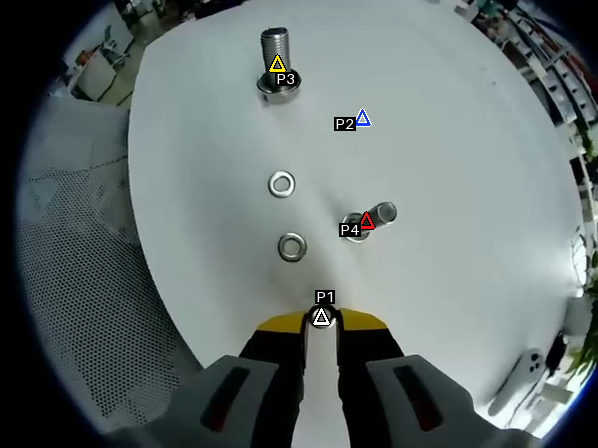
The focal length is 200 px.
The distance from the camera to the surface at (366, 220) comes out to 9 centimeters.
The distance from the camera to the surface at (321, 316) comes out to 12 centimeters.
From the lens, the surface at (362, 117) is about 15 centimeters away.
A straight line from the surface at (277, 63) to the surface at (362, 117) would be 8 centimeters long.
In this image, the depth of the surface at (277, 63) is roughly 11 centimeters.
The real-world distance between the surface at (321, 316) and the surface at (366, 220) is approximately 7 centimeters.
